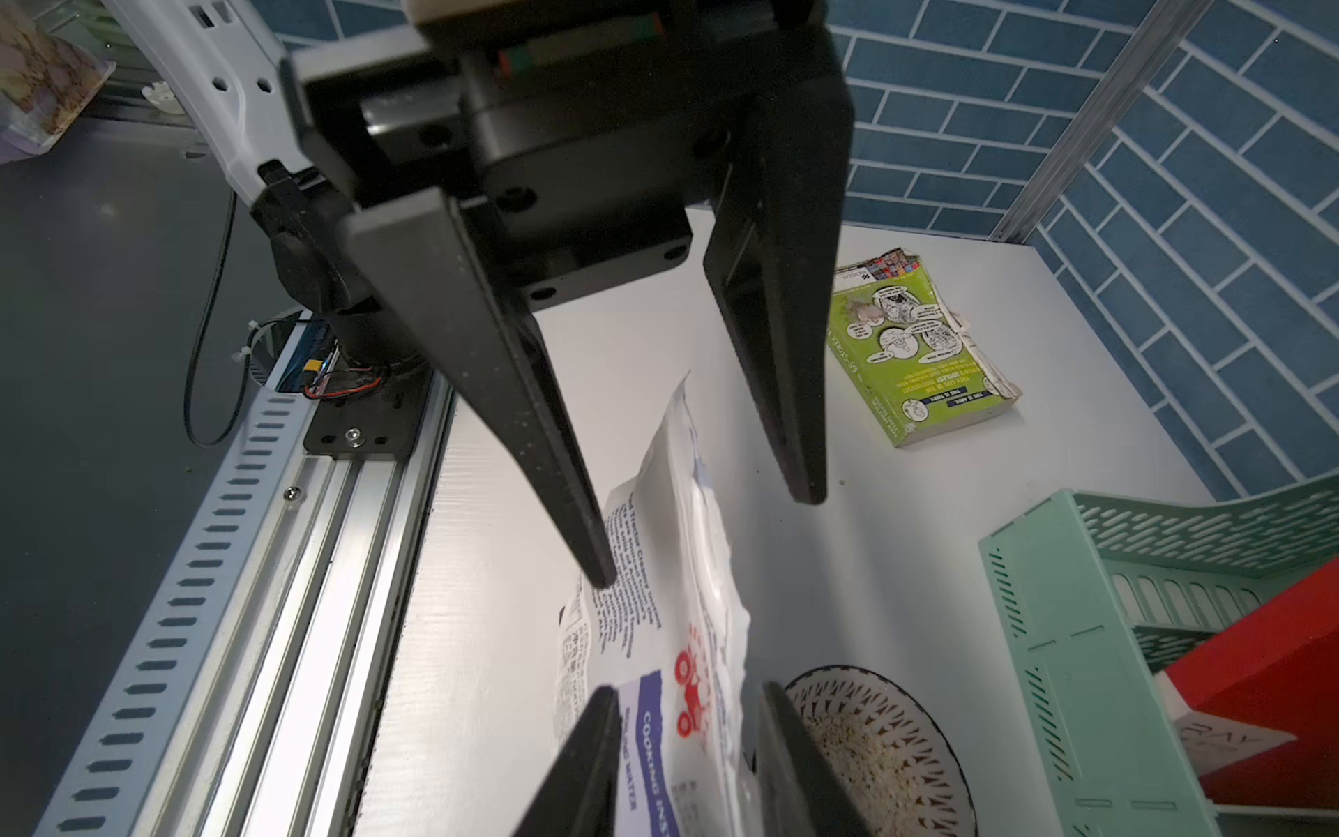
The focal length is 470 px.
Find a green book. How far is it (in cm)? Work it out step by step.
Pixel: (932, 388)
Endpoints: (857, 264), (962, 426)
Apparent size = √((962 - 857)² + (426 - 264)²) = 193 px
Actual size ≈ 19.4 cm
Distance = focal length × actual size / apparent size = 470 × 19.4 / 193 = 47.2 cm
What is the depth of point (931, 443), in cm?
44.0
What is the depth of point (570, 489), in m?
0.105
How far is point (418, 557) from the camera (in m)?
0.321
